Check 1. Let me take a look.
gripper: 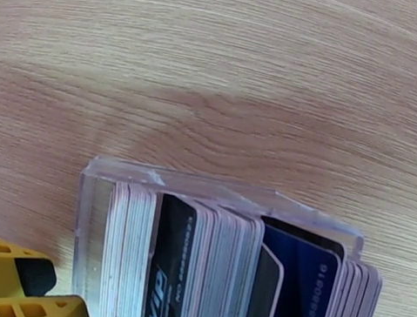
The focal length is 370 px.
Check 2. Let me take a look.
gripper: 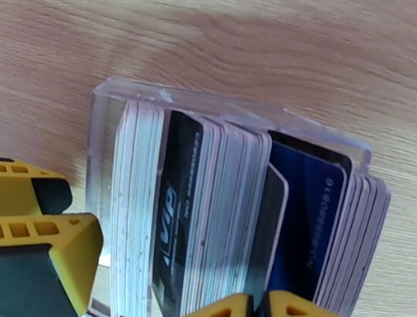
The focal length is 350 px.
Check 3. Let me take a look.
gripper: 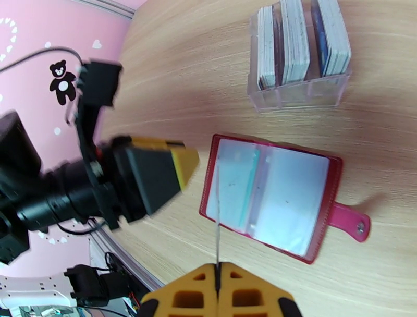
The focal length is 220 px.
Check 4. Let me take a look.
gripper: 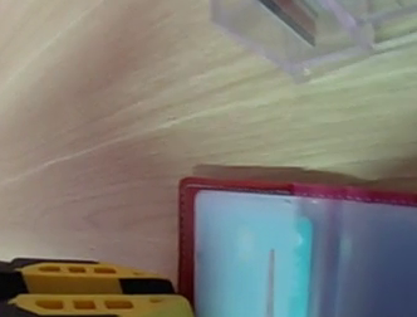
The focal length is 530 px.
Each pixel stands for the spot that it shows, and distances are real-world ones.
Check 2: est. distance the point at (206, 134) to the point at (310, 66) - 7.9 centimetres
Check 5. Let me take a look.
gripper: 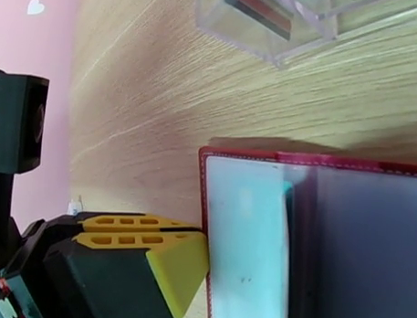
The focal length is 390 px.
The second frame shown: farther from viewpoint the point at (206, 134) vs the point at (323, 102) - the point at (323, 102)
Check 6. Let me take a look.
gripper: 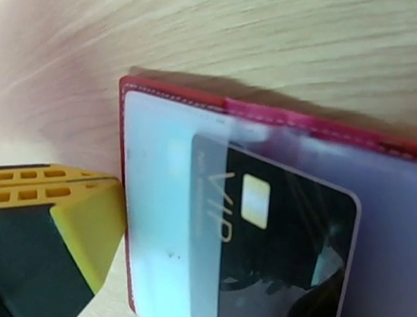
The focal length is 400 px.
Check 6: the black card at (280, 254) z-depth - 8.8 centimetres
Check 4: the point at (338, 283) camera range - 13.4 centimetres
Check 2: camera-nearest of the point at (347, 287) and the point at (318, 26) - the point at (347, 287)
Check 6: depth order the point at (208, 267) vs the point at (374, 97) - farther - the point at (208, 267)
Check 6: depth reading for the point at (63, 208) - 12.1 centimetres
